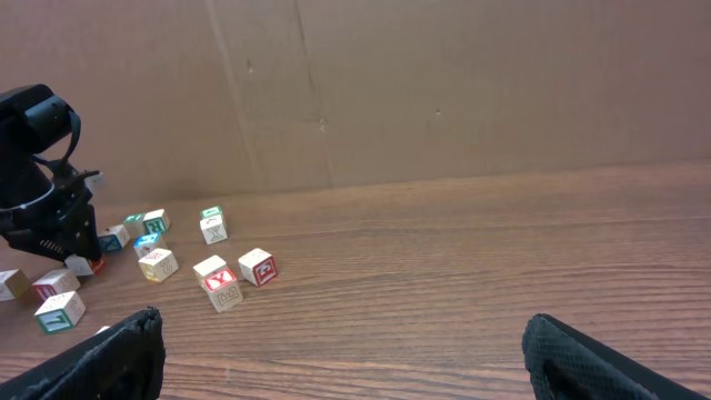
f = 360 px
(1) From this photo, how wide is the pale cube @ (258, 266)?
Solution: about 1.4 in
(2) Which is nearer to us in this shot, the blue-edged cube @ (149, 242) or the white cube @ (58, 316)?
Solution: the white cube
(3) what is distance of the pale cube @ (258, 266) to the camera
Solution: about 16.2 in
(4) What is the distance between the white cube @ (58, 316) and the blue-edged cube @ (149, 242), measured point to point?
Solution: about 5.1 in
